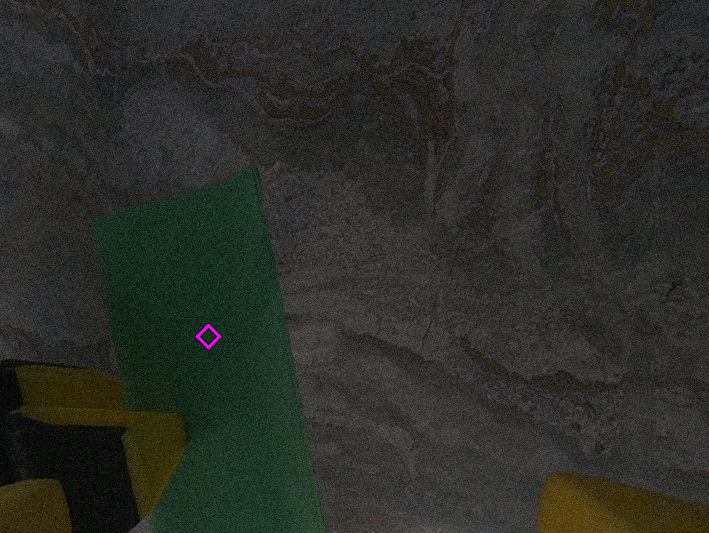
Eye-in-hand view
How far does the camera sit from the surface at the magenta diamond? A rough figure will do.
210 mm

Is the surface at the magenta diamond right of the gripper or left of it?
Left

